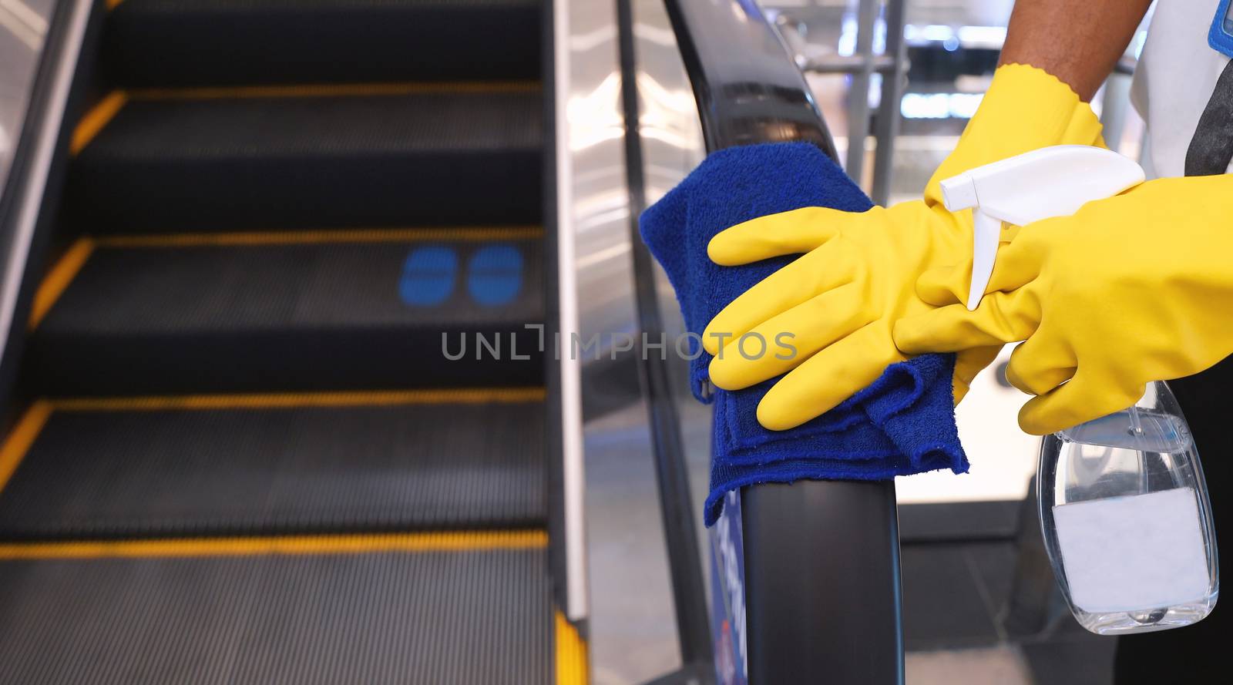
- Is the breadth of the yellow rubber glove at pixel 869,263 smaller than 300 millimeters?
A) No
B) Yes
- B) Yes
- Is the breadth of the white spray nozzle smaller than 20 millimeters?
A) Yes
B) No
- B) No
